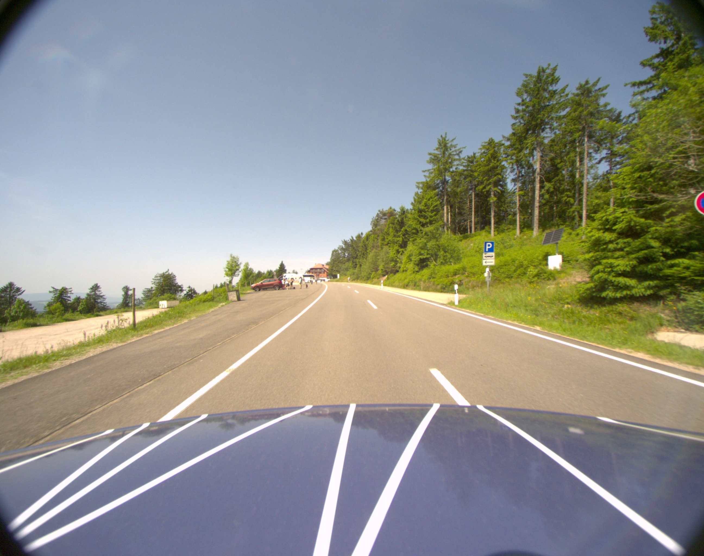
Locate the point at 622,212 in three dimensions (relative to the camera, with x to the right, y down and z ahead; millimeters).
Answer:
(8633, -2170, 7936)

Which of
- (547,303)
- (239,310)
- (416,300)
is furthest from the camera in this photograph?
(416,300)

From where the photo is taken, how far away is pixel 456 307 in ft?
41.5

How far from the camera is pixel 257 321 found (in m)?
10.1

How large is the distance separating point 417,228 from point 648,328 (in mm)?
38196

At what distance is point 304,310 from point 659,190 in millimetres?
13397

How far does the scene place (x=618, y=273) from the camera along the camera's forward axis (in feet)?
23.2

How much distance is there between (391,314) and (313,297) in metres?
10.9

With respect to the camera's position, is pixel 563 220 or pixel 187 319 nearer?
pixel 187 319

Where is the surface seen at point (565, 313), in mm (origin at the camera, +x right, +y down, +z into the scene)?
(7435, 1150, 8688)

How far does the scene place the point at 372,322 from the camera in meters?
9.00

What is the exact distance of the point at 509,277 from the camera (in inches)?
796

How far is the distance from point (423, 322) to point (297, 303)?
32.1 ft

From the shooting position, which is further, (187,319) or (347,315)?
(187,319)

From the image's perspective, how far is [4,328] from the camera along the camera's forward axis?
135 ft

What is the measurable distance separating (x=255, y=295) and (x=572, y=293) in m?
25.7

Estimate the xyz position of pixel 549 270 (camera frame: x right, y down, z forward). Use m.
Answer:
(13.68, -0.71, 17.22)

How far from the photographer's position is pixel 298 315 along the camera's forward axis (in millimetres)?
11229

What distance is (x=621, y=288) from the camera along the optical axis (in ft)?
22.8

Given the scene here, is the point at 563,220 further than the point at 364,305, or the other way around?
the point at 563,220

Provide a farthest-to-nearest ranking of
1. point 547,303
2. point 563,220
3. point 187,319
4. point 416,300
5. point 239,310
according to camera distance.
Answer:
1. point 563,220
2. point 416,300
3. point 239,310
4. point 187,319
5. point 547,303

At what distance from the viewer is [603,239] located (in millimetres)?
7795

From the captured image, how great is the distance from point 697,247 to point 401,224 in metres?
42.5
